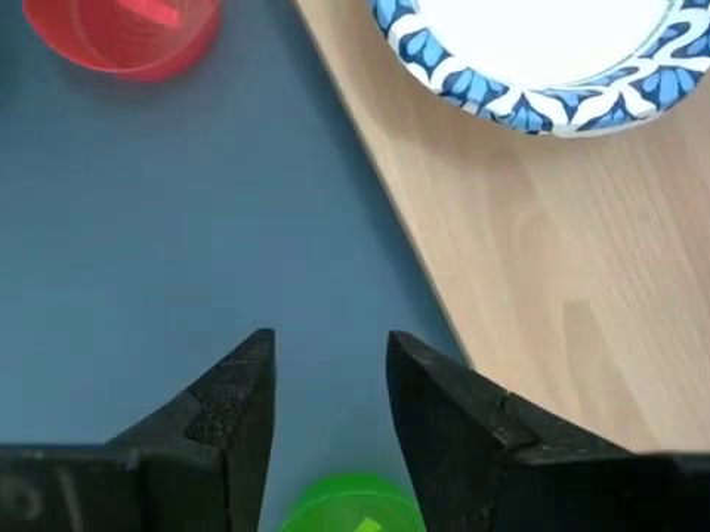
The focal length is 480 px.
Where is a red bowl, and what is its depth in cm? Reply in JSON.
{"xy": [136, 39], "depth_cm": 31.6}
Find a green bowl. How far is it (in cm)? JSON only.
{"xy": [352, 503], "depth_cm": 30.3}
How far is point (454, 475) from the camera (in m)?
0.071
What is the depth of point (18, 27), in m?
0.325
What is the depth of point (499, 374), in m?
0.264
